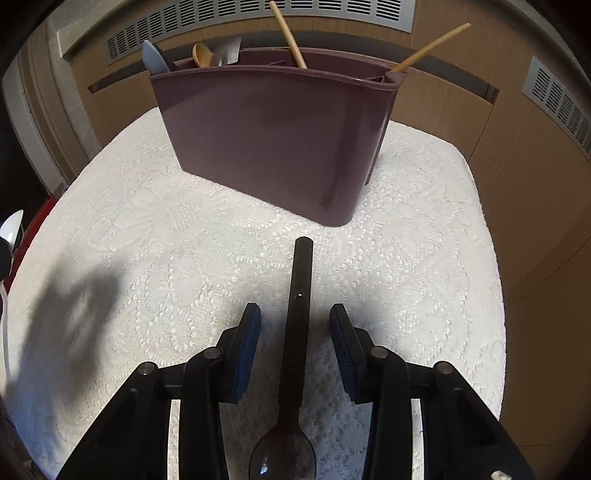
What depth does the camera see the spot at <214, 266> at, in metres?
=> 0.143 metres.
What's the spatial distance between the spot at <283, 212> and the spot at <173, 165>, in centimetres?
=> 13.9 centimetres.
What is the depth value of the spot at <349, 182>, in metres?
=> 0.127 metres.
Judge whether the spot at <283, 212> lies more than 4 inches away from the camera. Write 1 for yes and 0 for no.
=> 1
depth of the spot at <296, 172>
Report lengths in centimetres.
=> 13.5 centimetres.
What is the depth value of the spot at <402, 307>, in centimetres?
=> 12.9 centimetres.
